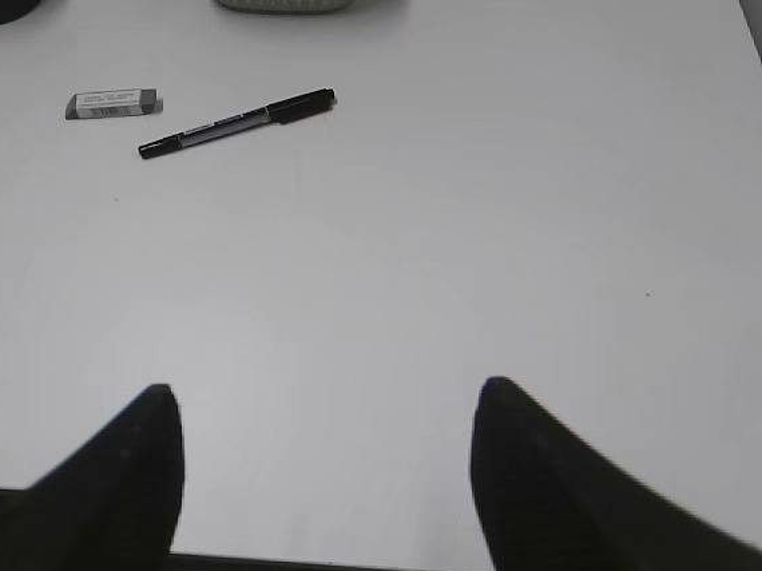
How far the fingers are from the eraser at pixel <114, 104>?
Roughly 39.4 cm.

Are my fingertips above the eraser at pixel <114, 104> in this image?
No.

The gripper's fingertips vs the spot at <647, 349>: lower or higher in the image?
Lower.

